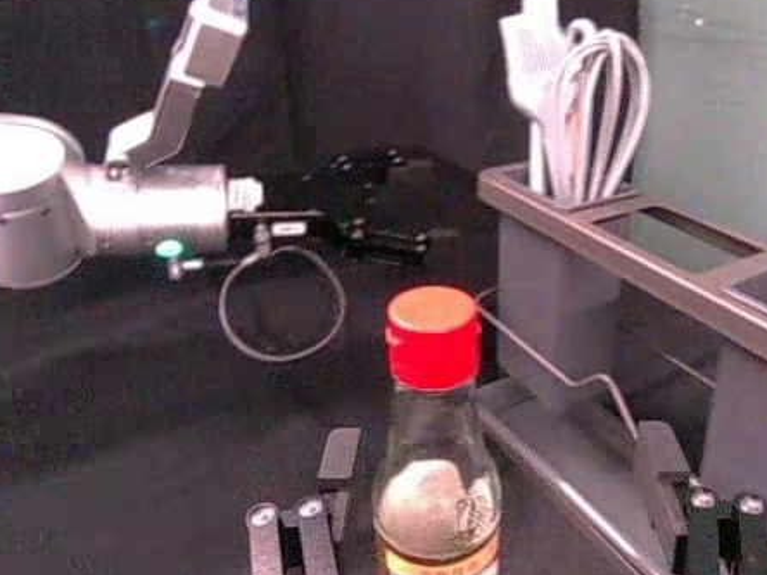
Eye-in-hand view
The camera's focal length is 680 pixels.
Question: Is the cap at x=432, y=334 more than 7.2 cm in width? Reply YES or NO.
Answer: NO

